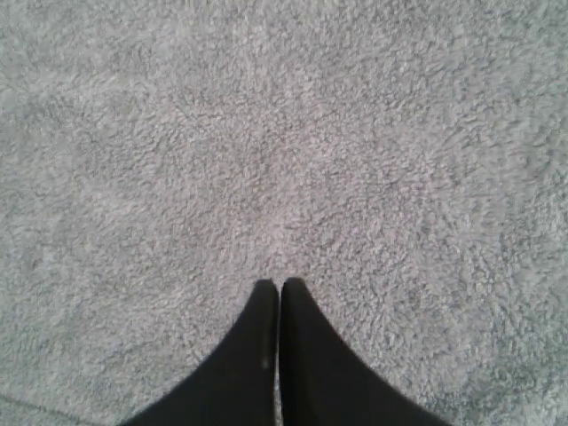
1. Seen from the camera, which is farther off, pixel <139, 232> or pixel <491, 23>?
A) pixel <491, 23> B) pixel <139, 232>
B
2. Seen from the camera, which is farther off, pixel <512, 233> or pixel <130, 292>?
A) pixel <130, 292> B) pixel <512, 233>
A
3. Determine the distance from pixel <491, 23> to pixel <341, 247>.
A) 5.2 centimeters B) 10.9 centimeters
B
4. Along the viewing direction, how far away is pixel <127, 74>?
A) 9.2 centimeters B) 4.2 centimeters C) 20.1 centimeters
C
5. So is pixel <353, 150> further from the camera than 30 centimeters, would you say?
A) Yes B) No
B
